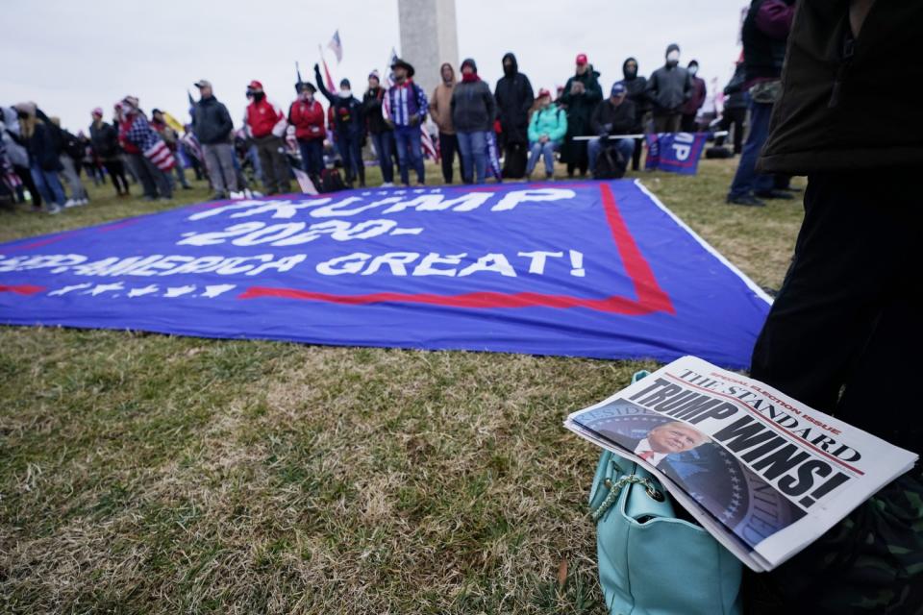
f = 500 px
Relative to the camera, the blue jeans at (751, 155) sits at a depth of 16 ft.
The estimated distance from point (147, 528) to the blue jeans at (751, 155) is 18 ft.
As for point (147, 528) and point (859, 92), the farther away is point (147, 528).
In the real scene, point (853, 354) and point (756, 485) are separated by 2 ft, point to point.
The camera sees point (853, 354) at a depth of 6 ft.
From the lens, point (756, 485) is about 6 ft away.
